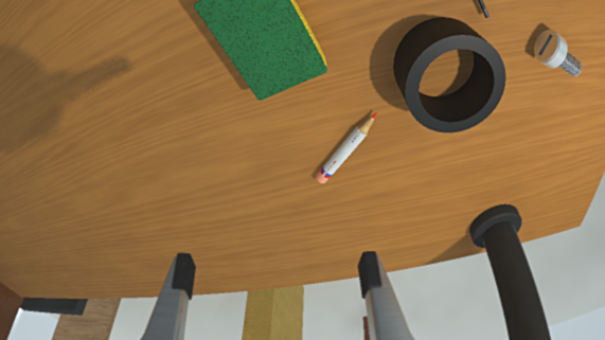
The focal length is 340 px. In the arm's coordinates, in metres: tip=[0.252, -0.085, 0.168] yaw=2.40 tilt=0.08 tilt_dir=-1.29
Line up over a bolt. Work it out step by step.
Bolt: at (555, 53)
Spot straight below the gripper: (291, 46)
Offset right in the image: about 0.257 m
Offset up in the image: about 0.033 m (measured in the arm's xy plane; from this camera angle, the point appears below the landing spot)
Image right, in the arm's axes = (cos(yaw), sin(yaw)) = (cos(2.40), sin(2.40)) = (-0.737, 0.675)
Image up, in the arm's axes = (-sin(yaw), cos(yaw)) = (-0.675, -0.737)
Move = offset right * image right + offset up * image up = 0.257 * (-0.737, 0.675) + 0.033 * (-0.675, -0.737) = (-0.212, 0.149) m
Goal = tip + move = (0.252, -0.085) + (-0.212, 0.149) = (0.040, 0.064) m
Distance to move = sqrt((-0.212)^2 + 0.149^2) = 0.259 m
Already lined up (within 0.02 m)? 0.259 >= 0.02, so no
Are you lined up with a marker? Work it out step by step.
Marker: at (344, 149)
Spot straight below the gripper: (291, 46)
Offset right in the image: about 0.061 m
Offset up in the image: about -0.126 m
Image right, in the arm's axes = (cos(yaw), sin(yaw)) = (cos(2.40), sin(2.40)) = (-0.737, 0.675)
Image up, in the arm's axes = (-sin(yaw), cos(yaw)) = (-0.675, -0.737)
Move = offset right * image right + offset up * image up = 0.061 * (-0.737, 0.675) + (-0.126) * (-0.675, -0.737) = (0.040, 0.134) m
Goal = tip + move = (0.252, -0.085) + (0.040, 0.134) = (0.292, 0.049) m
Distance to move = sqrt(0.040^2 + 0.134^2) = 0.140 m
Lined up (within 0.02 m)? 0.140 >= 0.02, so no
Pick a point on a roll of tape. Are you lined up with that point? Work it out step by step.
Roll of tape: at (461, 101)
Spot straight below the gripper: (291, 46)
Offset right in the image: about 0.176 m
Offset up in the image: about -0.047 m
Image right, in the arm's axes = (cos(yaw), sin(yaw)) = (cos(2.40), sin(2.40)) = (-0.737, 0.675)
Image up, in the arm's axes = (-sin(yaw), cos(yaw)) = (-0.675, -0.737)
Move = offset right * image right + offset up * image up = 0.176 * (-0.737, 0.675) + (-0.047) * (-0.675, -0.737) = (-0.098, 0.153) m
Goal = tip + move = (0.252, -0.085) + (-0.098, 0.153) = (0.154, 0.068) m
Distance to move = sqrt((-0.098)^2 + 0.153^2) = 0.182 m
Lined up (within 0.02 m)? 0.182 >= 0.02, so no
